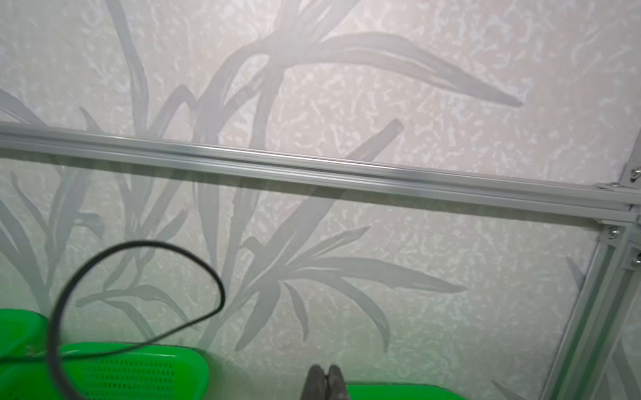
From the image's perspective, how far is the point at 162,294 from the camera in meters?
0.45

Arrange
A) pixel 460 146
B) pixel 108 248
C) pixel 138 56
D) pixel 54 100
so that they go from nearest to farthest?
pixel 460 146 → pixel 138 56 → pixel 54 100 → pixel 108 248

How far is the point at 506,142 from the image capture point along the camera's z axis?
339mm

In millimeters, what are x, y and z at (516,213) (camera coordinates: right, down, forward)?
(245, 16, 353)

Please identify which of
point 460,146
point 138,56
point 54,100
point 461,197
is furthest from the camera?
point 54,100

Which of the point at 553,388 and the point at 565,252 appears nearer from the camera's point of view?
the point at 565,252

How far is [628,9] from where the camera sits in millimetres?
298

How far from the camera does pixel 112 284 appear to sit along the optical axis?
0.45 metres

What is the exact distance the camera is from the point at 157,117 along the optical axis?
0.39 metres

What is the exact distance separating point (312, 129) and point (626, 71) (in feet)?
1.12

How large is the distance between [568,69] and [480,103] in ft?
0.30

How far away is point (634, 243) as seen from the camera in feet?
1.01

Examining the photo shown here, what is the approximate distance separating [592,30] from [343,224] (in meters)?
0.33

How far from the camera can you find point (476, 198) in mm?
319

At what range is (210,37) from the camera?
14.04 inches

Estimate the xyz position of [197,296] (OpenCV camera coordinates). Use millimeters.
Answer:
(-192, 142, 438)

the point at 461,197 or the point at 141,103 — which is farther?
the point at 141,103

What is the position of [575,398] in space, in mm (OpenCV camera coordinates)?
(339, 248, 362)

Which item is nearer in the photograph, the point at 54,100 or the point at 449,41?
the point at 449,41

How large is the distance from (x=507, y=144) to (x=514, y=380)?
32.3 centimetres

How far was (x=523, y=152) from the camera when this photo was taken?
33.9cm

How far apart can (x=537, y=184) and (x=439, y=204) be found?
10.4 cm

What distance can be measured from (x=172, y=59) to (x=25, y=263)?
411 millimetres
